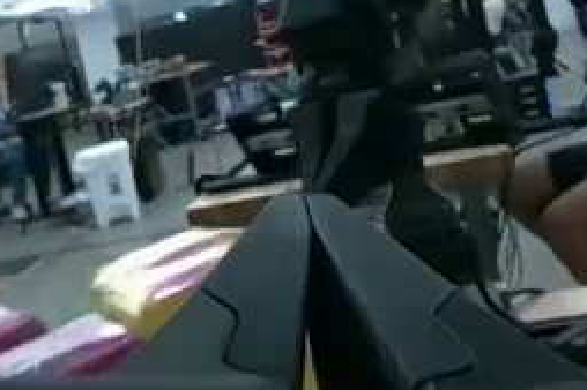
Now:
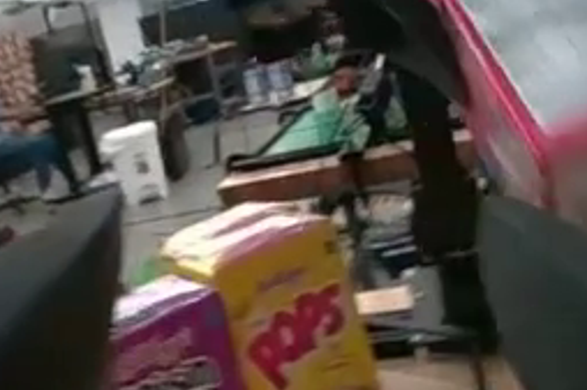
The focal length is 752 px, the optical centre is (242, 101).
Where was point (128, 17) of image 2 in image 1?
[104, 35]
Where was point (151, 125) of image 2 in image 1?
[124, 145]
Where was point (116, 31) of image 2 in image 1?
[93, 49]
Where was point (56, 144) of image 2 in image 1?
[27, 162]
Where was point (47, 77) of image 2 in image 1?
[20, 94]
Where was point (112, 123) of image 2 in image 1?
[85, 142]
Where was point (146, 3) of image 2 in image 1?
[123, 22]
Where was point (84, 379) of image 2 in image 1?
on the gripper
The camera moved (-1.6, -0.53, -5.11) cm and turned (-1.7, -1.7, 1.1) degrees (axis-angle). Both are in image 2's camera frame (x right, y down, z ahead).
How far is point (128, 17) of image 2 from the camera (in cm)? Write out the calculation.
In image 1: (104, 35)
Lens distortion: small
With the camera's turn undone = (104, 35) rotated by (1.7, 1.7, -1.1) degrees = (125, 15)
Shift in x = 125 − 128 = -3 px, too small to triangulate
Depth by eye ≈ 542.5 cm
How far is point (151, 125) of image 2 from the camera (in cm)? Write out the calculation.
In image 1: (124, 145)
Lens distortion: small
With the camera's turn undone = (124, 145) rotated by (1.7, 1.7, -1.1) degrees = (148, 125)
Shift in x = 148 − 151 = -3 px, too small to triangulate
Depth by eye ≈ 540.3 cm
